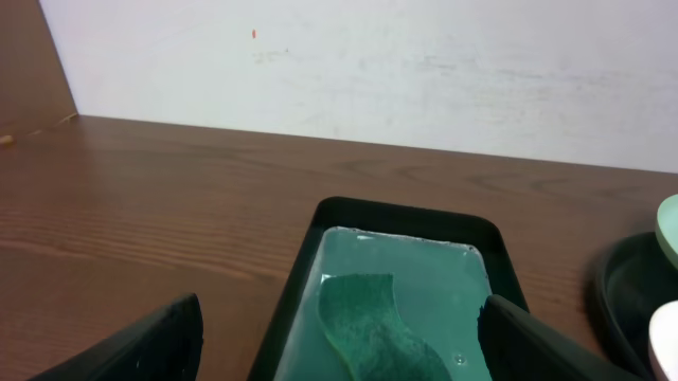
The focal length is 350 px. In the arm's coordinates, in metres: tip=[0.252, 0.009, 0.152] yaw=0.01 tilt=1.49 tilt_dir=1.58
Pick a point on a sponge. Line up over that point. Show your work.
Sponge: at (355, 302)
Spot straight below the gripper: below the image
Error right in the image ≈ 0.024 m
Error up in the image ≈ 0.145 m
Image right, in the arm's axes = (cos(yaw), sin(yaw)) = (cos(0.01), sin(0.01)) = (1.000, 0.010)
Image up, in the arm's axes = (-sin(yaw), cos(yaw)) = (-0.010, 1.000)
Move = error right × image right + error up × image up = 0.024 × (1.000, 0.010) + 0.145 × (-0.010, 1.000) = (0.023, 0.145) m
Target = tip + move = (0.252, 0.009) + (0.023, 0.145) = (0.275, 0.154) m
Distance to move = √(0.023² + 0.145²) = 0.147 m
Lined up already (within 0.02 m)? 0.147 ≥ 0.02, so no
